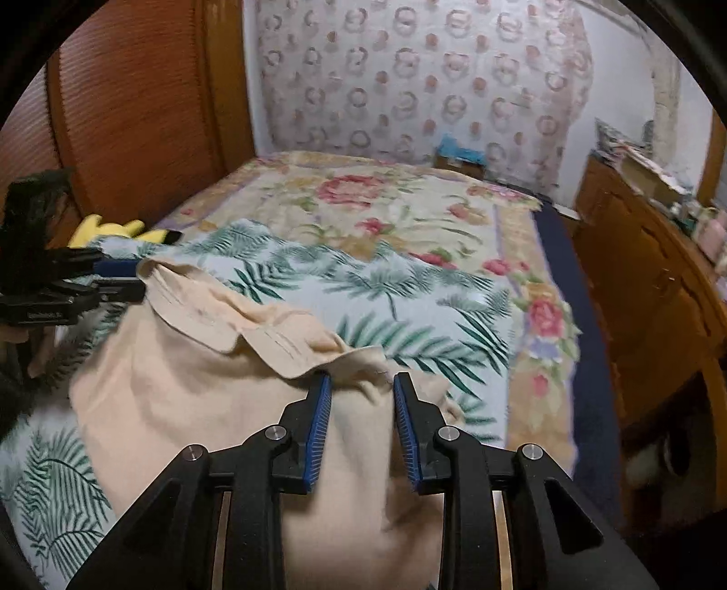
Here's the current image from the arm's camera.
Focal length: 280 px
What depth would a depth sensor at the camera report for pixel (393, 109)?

Approximately 1.53 metres.

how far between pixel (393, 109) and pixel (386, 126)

That's roughly 0.14 metres.

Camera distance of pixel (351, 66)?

Around 1.35 metres.

